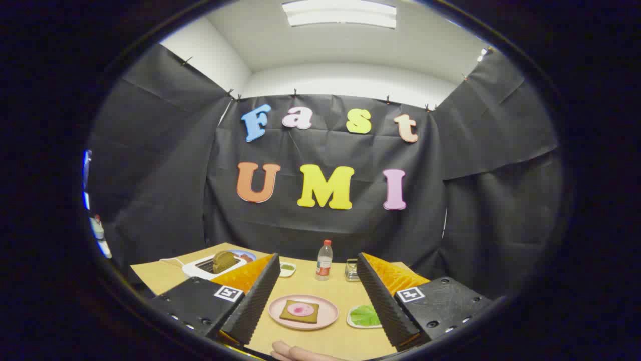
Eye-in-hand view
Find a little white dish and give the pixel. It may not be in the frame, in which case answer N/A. x=287, y=268
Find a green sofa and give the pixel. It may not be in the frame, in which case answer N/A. N/A
